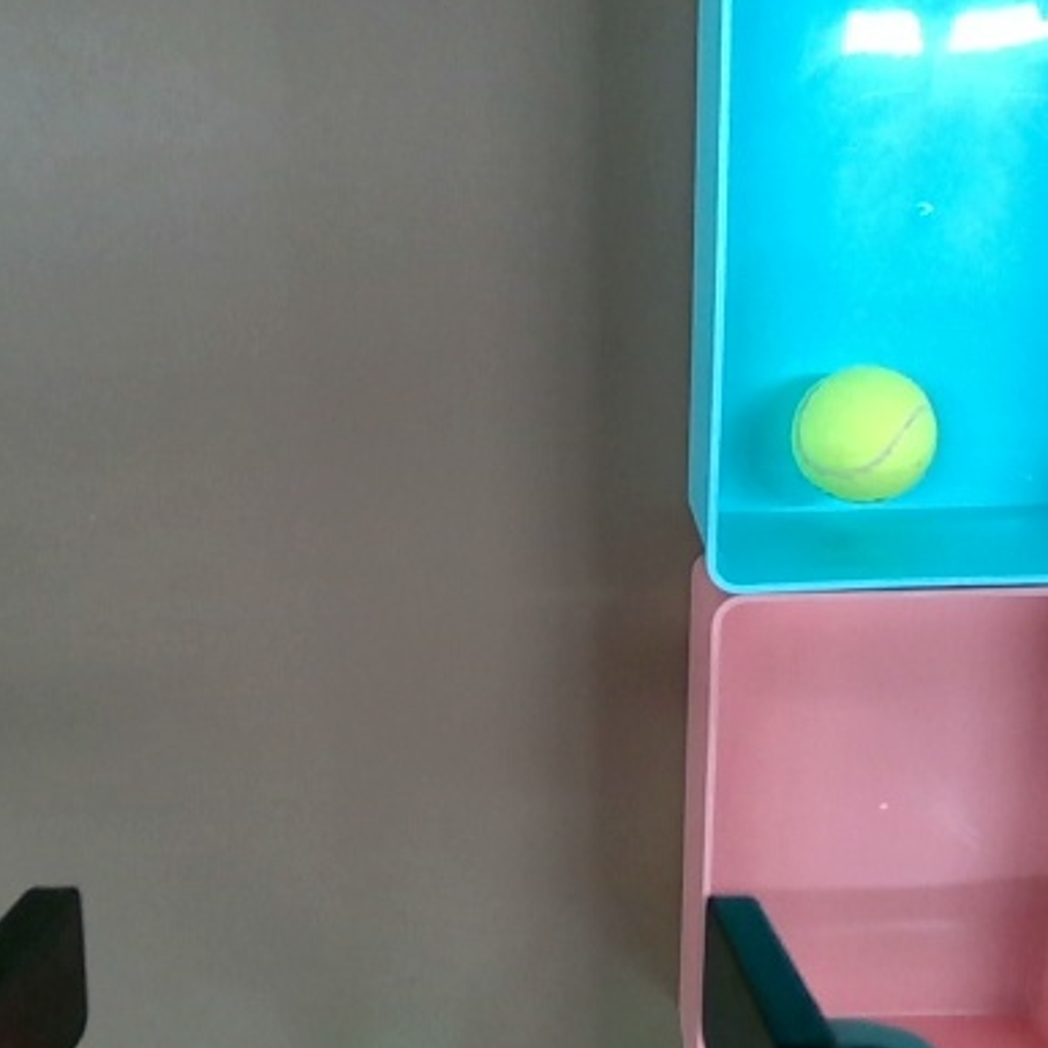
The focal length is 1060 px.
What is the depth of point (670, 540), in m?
0.56
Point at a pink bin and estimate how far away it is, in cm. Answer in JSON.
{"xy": [959, 788], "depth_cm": 59.4}
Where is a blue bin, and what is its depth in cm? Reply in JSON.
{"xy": [1019, 115], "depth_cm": 50.1}
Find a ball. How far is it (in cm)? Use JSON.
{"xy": [861, 423], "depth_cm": 48.8}
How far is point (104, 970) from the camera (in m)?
0.64
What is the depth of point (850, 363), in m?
0.53
